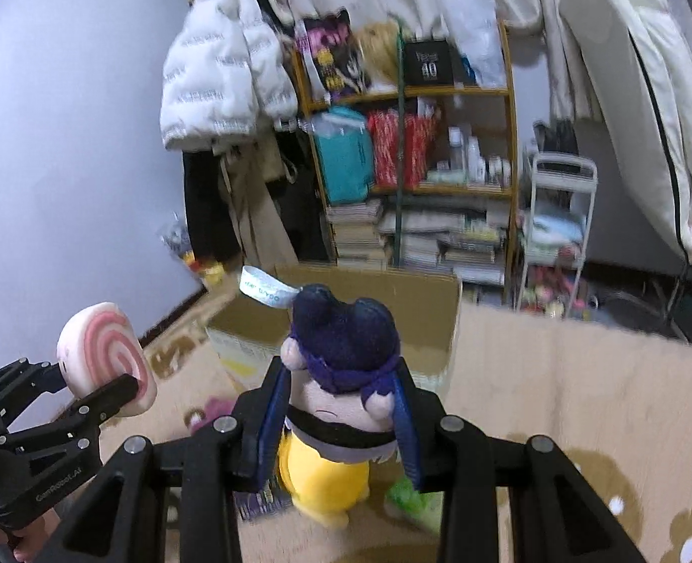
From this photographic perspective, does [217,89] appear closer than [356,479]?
No

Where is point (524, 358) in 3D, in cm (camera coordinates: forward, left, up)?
(34.7, -23.3, -9.8)

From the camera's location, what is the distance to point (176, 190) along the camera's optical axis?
114.6 centimetres

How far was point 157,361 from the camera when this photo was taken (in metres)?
0.443

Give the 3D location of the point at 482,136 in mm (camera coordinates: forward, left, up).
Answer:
(990, -512, 540)

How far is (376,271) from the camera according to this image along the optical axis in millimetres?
357

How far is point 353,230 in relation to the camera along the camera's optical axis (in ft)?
3.723

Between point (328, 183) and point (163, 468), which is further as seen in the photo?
point (328, 183)

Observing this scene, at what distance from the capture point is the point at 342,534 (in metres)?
0.209

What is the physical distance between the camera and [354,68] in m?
0.891

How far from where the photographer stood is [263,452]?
0.069 m

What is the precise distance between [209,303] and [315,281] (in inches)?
12.74

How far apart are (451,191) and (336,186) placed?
1.277ft

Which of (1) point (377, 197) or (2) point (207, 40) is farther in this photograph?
(1) point (377, 197)

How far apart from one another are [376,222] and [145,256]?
3.103 feet

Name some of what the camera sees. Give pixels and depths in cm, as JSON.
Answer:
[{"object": "small dark-blue-haired plush doll", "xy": [345, 350], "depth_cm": 10.4}]

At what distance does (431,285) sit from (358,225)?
0.807 meters

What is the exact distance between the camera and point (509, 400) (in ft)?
0.979
